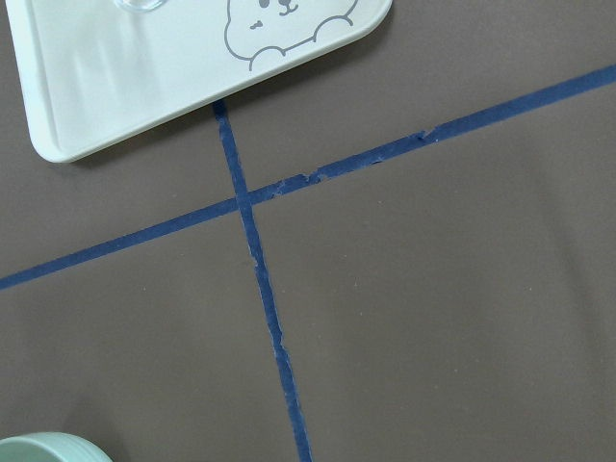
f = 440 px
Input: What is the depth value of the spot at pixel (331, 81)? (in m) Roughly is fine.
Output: 0.30 metres
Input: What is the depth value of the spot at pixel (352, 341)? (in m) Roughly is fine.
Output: 0.29 metres
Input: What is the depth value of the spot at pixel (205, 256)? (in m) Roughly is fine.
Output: 0.33 metres
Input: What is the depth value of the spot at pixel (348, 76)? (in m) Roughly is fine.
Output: 0.30 metres
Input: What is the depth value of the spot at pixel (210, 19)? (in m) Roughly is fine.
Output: 0.33 metres
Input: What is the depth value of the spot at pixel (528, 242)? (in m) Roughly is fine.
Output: 0.26 metres
